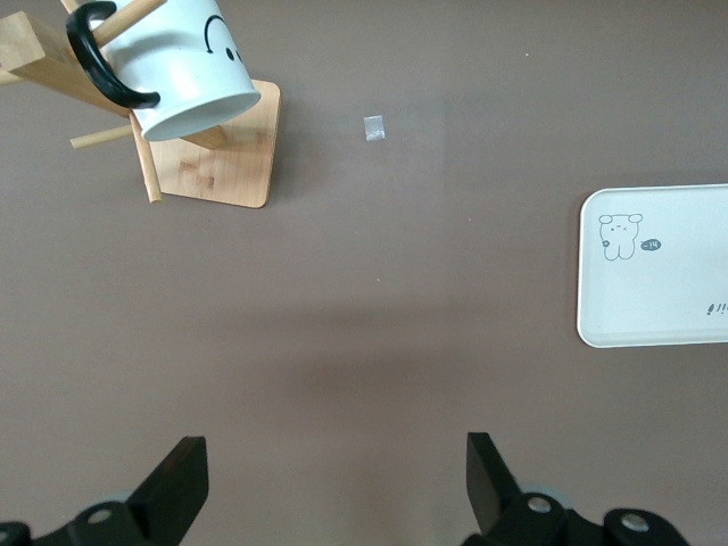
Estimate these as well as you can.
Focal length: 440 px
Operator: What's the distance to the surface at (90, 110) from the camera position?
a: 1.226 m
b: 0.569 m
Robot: b: 0.569 m
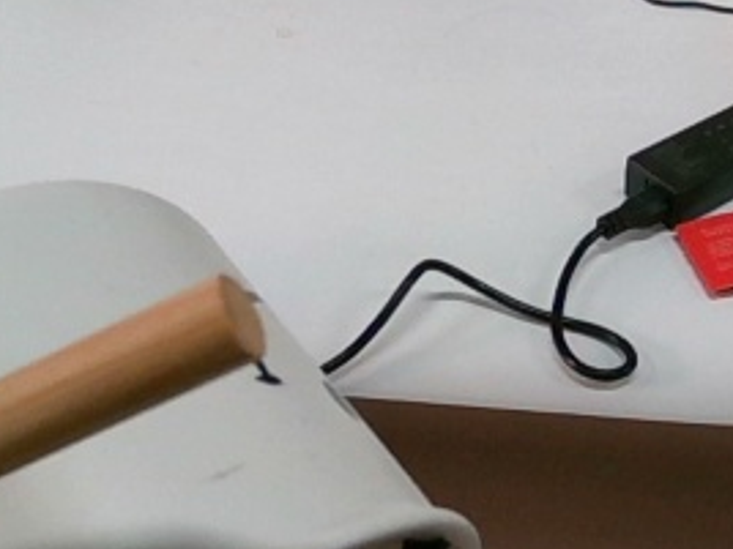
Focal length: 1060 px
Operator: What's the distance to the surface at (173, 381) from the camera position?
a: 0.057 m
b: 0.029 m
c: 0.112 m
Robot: c: 0.112 m
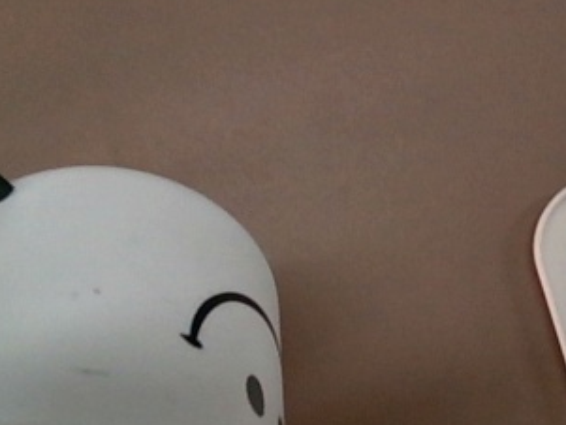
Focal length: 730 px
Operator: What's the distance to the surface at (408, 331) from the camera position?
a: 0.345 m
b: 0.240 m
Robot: a: 0.345 m
